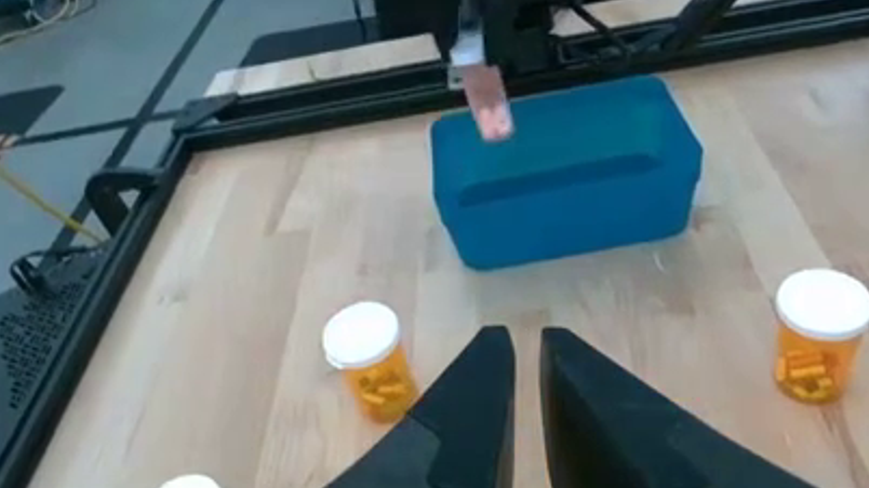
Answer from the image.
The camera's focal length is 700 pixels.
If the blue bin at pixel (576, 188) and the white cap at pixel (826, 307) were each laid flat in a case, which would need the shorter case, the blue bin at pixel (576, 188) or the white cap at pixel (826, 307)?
The white cap.
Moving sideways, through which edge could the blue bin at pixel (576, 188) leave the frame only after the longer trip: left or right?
Left.
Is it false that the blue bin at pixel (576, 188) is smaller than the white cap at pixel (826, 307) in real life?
Yes.
